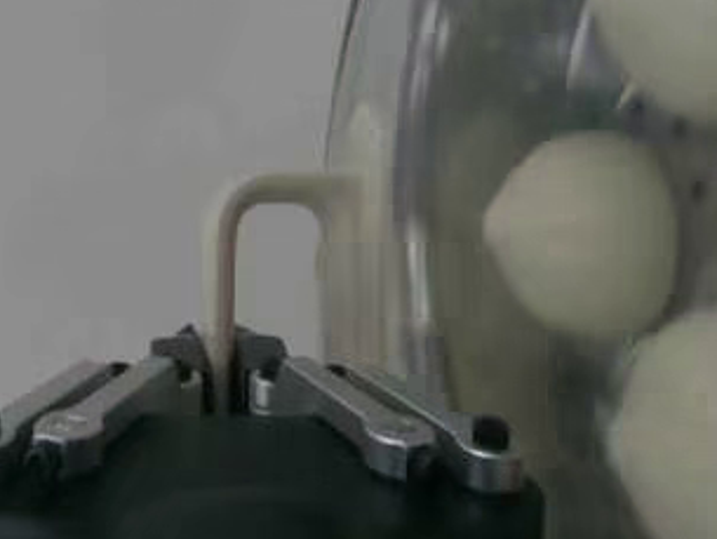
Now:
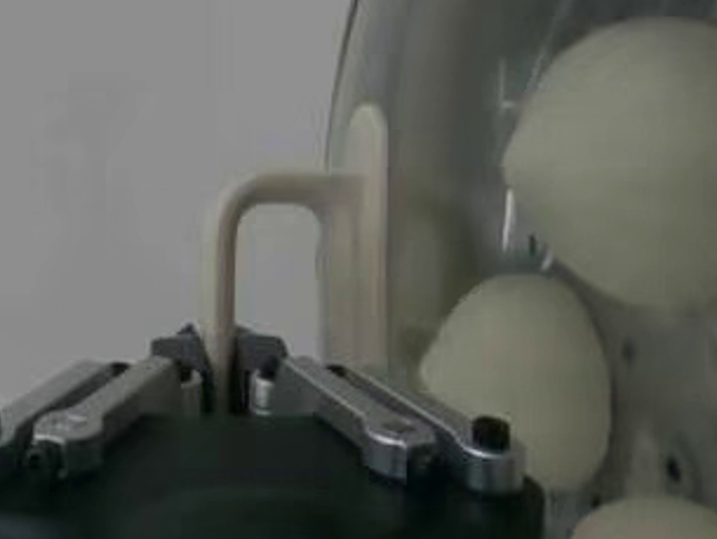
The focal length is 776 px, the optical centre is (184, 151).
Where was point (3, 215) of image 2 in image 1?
[50, 118]
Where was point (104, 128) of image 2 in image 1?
[151, 34]
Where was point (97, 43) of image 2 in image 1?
out of view
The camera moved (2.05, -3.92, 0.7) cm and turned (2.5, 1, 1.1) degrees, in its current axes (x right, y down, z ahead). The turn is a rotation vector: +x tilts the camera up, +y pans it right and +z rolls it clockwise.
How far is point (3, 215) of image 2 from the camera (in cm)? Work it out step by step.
Match in image 1: (50, 118)
Lens distortion: small
With the camera's turn undone = (50, 118) rotated by (-2.5, -1, -1.1) degrees = (36, 155)
Shift in y = 155 - 215 = -60 px
Pixels from centre = 155 - 151 = 4 px
Depth = (focal length * move down - pixels from centre * move ahead) / shift = (776 * (-3.92) - 4 * 0.7) / (-60) = (-3041.92 - 2.8) / (-60) = -3044.72 / (-60) = 50.7 cm
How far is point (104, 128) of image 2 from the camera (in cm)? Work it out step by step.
Match in image 1: (151, 34)
Lens distortion: small
With the camera's turn undone = (151, 34) rotated by (-2.5, -1, -1.1) degrees = (136, 69)
Shift in y = 69 - 128 = -59 px
Pixels from centre = 69 - 151 = -82 px
Depth = (focal length * move down - pixels from centre * move ahead) / shift = (776 * (-3.92) - (-82) * 0.7) / (-59) = (-3041.92 - (-57.4)) / (-59) = -2984.52 / (-59) = 50.6 cm
